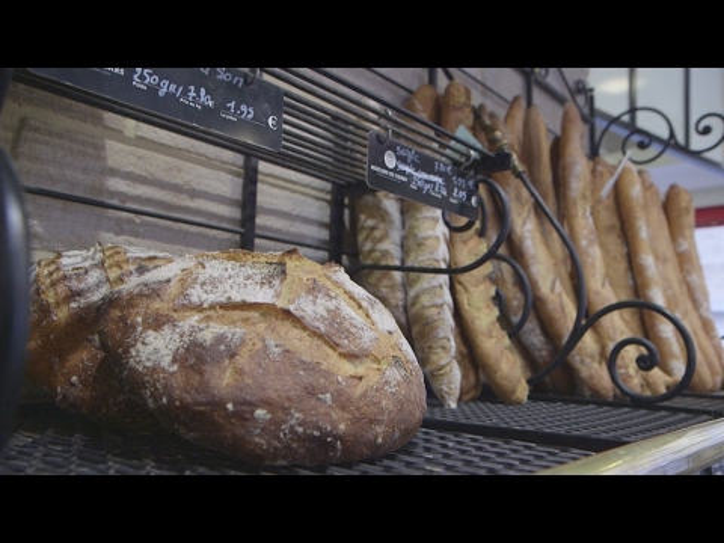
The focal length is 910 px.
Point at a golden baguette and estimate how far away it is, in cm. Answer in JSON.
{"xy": [430, 285], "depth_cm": 121.1}
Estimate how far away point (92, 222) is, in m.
1.045
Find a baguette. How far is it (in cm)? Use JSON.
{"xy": [480, 282], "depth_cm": 127.4}
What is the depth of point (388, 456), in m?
0.836
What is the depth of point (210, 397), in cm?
77.8
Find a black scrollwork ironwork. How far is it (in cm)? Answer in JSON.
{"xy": [605, 311], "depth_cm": 121.6}
